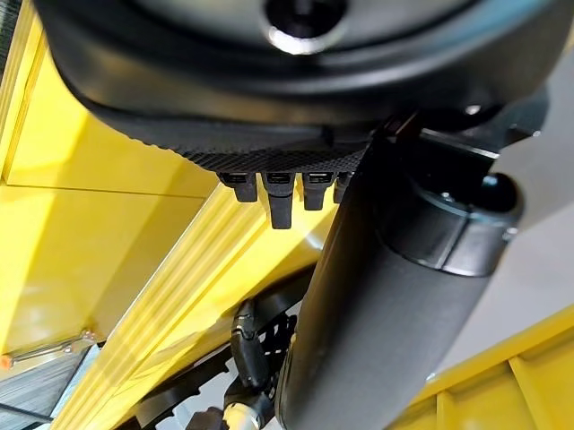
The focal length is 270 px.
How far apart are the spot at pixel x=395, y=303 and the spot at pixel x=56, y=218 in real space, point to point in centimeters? 75.6 centimetres
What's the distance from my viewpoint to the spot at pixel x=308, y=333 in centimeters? 8.7 centimetres
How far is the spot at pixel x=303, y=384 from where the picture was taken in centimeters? 9.4 centimetres
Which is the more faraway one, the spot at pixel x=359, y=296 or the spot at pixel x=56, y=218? the spot at pixel x=56, y=218
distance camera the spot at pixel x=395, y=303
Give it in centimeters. 6.4 centimetres
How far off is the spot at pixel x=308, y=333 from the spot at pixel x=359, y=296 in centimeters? 2.9 centimetres
